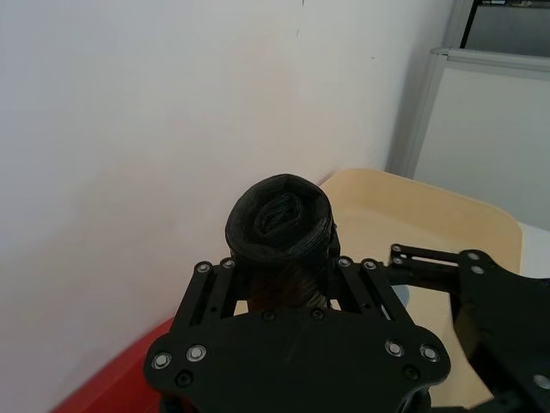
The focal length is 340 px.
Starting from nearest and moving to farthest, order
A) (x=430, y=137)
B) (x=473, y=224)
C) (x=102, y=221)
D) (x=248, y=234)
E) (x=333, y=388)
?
(x=333, y=388)
(x=248, y=234)
(x=102, y=221)
(x=473, y=224)
(x=430, y=137)

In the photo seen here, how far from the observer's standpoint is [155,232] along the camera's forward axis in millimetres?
265

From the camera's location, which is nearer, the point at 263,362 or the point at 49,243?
the point at 263,362

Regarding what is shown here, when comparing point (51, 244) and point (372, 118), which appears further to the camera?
point (372, 118)

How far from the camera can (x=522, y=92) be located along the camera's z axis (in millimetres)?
649

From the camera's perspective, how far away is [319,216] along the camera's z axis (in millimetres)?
145

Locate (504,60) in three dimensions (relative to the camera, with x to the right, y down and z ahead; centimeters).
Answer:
(44.1, -28.1, 64.0)

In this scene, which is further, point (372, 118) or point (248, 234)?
point (372, 118)

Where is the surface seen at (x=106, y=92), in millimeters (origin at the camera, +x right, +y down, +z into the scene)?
(-98, -67, 195)

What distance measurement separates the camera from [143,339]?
0.932ft

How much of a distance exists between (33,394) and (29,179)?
141 millimetres

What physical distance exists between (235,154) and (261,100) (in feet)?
0.20

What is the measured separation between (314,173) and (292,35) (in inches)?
8.11

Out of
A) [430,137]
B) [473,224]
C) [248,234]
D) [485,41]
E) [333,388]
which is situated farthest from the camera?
[485,41]

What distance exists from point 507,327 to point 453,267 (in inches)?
1.74

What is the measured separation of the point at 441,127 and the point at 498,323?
0.70m

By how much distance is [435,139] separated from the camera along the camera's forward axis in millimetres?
769

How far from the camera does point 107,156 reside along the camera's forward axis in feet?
0.69

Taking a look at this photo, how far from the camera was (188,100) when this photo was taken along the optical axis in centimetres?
25.2

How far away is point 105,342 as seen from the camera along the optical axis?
9.97 inches

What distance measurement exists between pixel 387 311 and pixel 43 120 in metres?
0.19

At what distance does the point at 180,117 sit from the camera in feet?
0.82

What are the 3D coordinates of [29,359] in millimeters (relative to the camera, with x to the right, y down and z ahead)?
(-149, 92, 204)
